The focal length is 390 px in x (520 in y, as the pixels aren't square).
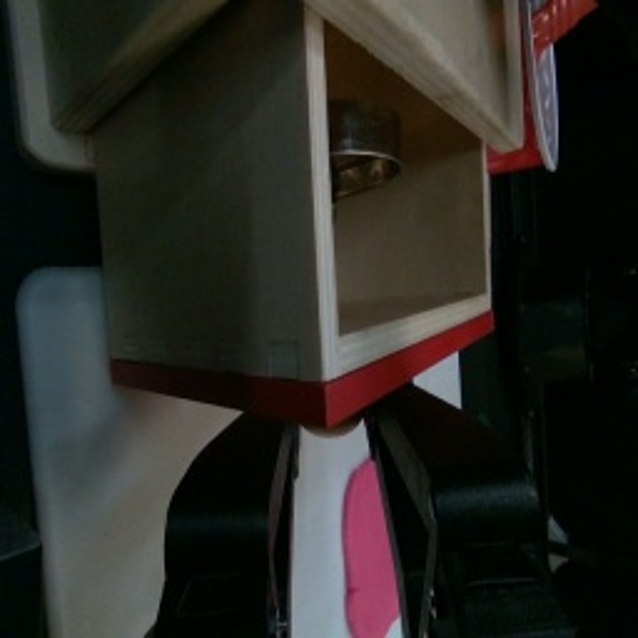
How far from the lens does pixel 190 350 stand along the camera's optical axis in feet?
0.28

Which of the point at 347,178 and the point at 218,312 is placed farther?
the point at 347,178

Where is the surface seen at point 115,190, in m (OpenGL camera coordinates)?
(-0.052, 0.025, -0.098)

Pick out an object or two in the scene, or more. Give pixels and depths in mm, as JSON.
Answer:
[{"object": "cutter", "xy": [367, 148], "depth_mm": 119}, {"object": "drawer", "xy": [215, 252], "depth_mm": 77}]

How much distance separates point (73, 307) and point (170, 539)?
6.0 centimetres

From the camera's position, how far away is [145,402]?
0.385 ft

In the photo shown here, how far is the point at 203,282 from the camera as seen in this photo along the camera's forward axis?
8.0cm

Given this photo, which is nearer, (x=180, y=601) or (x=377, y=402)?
(x=180, y=601)

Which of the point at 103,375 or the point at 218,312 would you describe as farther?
the point at 103,375

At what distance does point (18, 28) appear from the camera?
0.09m

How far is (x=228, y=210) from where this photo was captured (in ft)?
0.24

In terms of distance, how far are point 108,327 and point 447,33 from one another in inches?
3.96

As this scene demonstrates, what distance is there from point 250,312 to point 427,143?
0.09 m

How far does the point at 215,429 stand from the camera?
0.14 meters

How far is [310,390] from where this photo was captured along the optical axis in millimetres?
66

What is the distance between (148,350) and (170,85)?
0.05m

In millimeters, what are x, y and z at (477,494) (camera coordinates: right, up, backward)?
(29, -24, -73)

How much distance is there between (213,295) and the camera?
0.08 meters
